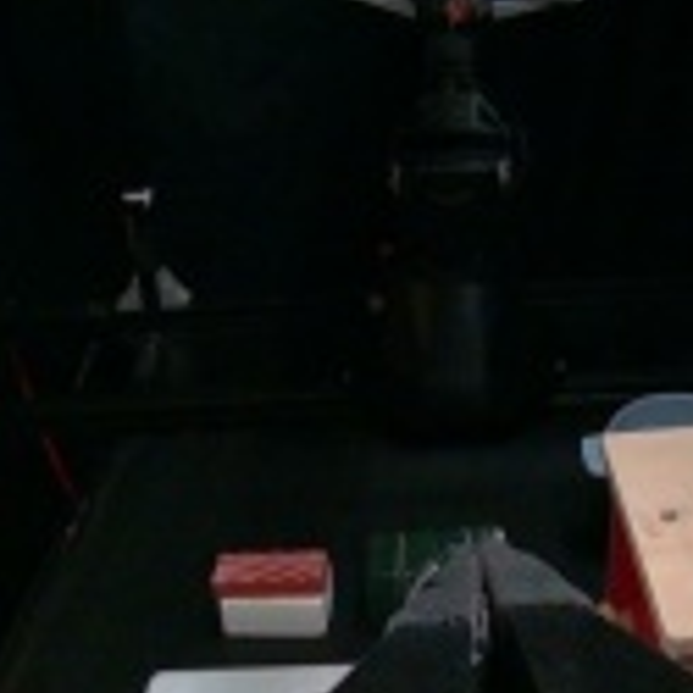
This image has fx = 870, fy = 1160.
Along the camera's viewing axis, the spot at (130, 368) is 105.7 centimetres out.
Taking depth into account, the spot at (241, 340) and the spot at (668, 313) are 50.9 centimetres apart.
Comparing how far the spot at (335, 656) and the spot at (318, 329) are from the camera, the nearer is the spot at (335, 656).
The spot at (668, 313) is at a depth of 100.3 centimetres.
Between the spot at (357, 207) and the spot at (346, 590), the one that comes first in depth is the spot at (346, 590).
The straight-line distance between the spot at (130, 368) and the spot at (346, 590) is 45.8 centimetres.
